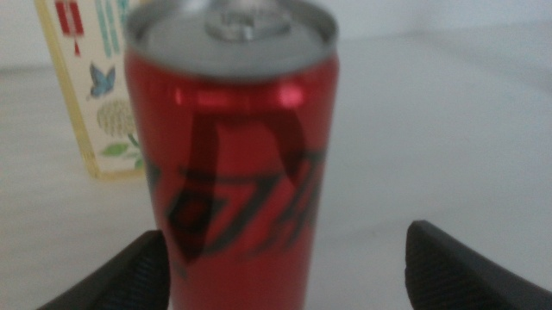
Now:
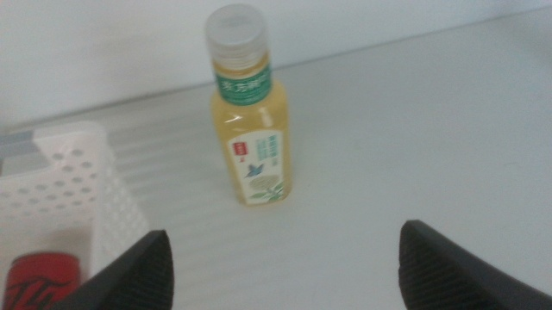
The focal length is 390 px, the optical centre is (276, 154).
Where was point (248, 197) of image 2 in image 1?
[99, 154]
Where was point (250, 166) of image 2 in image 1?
[93, 69]
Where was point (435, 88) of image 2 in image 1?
[357, 82]
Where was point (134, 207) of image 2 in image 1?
out of view
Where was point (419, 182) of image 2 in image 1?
[345, 157]
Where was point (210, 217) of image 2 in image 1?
[37, 192]
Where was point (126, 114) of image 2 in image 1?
out of view
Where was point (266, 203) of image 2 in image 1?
[132, 174]
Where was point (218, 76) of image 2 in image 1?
out of view
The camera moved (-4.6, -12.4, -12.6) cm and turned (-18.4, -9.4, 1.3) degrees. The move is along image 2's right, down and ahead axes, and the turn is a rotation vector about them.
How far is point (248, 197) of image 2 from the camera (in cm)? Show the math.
In image 1: (99, 154)
Lens distortion: small
Without the rotation = (99, 154) rotated by (18.4, 9.4, -1.3) degrees = (164, 31)
Parallax in y = 31 - 197 = -166 px
Pixels from centre = 31 - 154 = -123 px
Depth = (focal length * move down - pixels from centre * move ahead) / parallax = (390 * (-12.4) - (-123) * (-12.6)) / (-166) = (-4836 - 1549.8) / (-166) = -6385.8 / (-166) = 38.5 cm
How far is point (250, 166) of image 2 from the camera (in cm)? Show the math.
In image 1: (93, 69)
Lens distortion: small
Without the rotation = (93, 69) rotated by (18.4, 9.4, -1.3) degrees = (145, -63)
Parallax in y = -63 - 166 = -229 px
Pixels from centre = -63 - 154 = -217 px
Depth = (focal length * move down - pixels from centre * move ahead) / parallax = (390 * (-12.4) - (-217) * (-12.6)) / (-229) = (-4836 - 2734.2) / (-229) = -7570.2 / (-229) = 33.1 cm
